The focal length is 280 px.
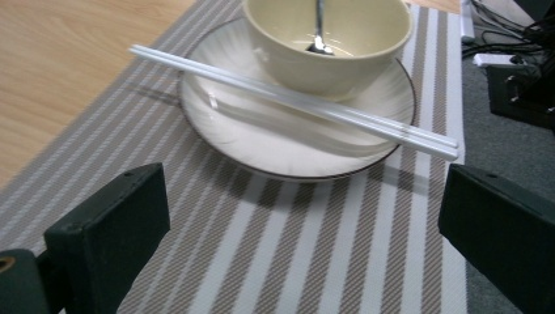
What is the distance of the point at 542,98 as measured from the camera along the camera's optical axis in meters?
1.16

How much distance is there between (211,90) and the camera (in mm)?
233

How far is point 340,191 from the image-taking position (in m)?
0.20

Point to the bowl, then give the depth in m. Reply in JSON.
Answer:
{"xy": [327, 39], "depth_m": 0.241}

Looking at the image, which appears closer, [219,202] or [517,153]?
[219,202]

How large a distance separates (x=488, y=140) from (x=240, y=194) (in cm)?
116.4

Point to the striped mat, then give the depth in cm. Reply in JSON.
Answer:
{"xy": [340, 261], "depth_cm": 17.5}

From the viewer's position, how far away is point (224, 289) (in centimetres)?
16.2

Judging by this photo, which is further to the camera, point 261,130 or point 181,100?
point 261,130

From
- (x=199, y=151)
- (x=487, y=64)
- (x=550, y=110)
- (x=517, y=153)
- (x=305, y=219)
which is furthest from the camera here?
(x=487, y=64)

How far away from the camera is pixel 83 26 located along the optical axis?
0.948 feet

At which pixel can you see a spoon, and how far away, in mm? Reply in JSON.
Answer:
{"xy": [318, 25], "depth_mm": 236}

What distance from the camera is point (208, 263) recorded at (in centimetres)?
17.0

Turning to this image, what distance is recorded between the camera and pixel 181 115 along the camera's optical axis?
231 mm

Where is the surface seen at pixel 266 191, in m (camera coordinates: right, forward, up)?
(-0.007, 0.198, -0.024)

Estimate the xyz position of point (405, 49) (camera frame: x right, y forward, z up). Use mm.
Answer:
(138, 302, 116)

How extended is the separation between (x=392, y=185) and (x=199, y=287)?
0.481ft

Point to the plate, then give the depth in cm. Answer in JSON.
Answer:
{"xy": [262, 143], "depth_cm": 21.3}

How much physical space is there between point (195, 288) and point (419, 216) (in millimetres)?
152

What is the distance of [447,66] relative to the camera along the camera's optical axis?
0.953 feet

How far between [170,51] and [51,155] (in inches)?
5.39

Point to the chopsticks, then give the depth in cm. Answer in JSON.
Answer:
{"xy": [295, 104], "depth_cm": 19.9}
